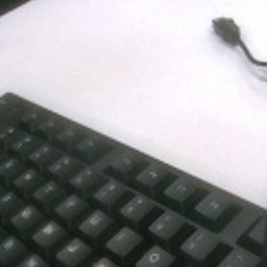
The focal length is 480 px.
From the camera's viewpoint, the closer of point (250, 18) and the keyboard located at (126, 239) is the keyboard located at (126, 239).
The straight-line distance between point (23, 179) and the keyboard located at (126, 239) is 78mm.
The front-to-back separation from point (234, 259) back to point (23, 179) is 63mm.
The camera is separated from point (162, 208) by 235mm.
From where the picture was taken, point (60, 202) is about 246mm away.
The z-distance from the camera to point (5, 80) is 408mm.
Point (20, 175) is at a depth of 267mm.
